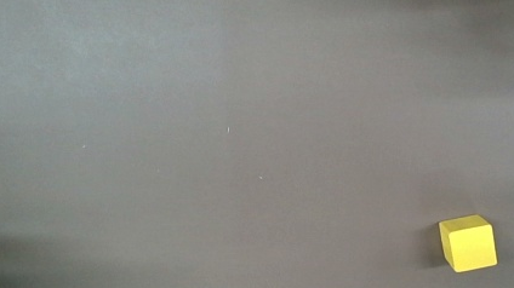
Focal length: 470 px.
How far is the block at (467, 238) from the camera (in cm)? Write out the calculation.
Real size ≈ 6.2 cm
Endpoints: (463, 217), (473, 269)
Size in the image = √((473 - 463)² + (269 - 217)²) = 53 px
Depth = focal length · real size / size in the image = 470 · 6.2 / 53 = 55.0 cm
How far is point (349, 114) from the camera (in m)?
0.55
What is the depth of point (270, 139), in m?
0.55
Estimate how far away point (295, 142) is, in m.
0.56
